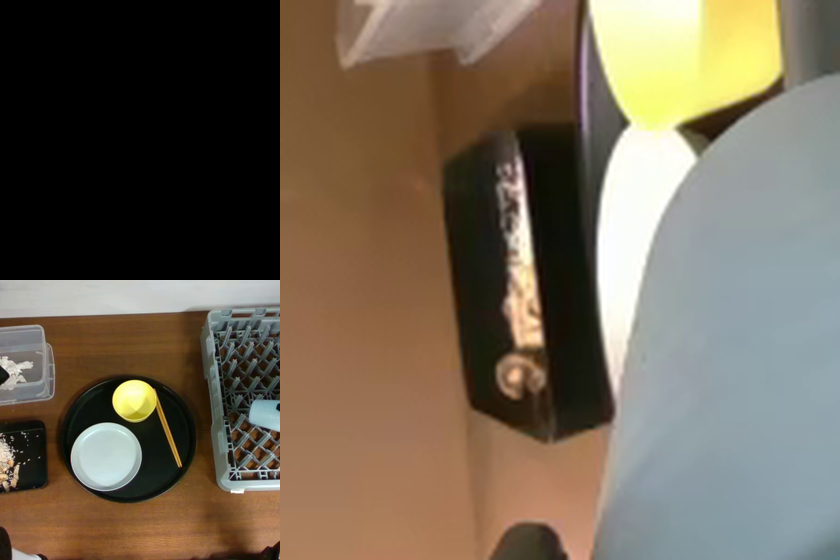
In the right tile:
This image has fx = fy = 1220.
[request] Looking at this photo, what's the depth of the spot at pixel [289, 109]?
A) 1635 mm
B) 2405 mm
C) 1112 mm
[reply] C) 1112 mm
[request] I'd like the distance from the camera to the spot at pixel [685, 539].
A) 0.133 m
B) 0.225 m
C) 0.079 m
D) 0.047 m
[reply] C) 0.079 m
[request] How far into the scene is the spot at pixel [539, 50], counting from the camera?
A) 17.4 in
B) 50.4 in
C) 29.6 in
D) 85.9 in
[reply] C) 29.6 in
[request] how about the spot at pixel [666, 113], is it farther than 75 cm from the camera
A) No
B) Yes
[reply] A) No
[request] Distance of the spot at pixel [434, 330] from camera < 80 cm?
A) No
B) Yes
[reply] A) No
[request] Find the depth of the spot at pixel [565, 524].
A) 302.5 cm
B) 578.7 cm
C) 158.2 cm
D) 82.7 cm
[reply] D) 82.7 cm
